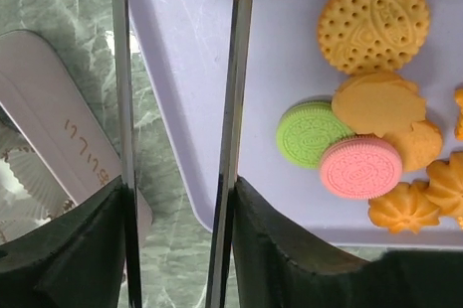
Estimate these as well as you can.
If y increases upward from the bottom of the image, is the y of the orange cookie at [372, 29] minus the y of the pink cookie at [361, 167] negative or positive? Positive.
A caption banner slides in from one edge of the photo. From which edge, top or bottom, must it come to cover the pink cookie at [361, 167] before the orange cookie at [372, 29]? Bottom.
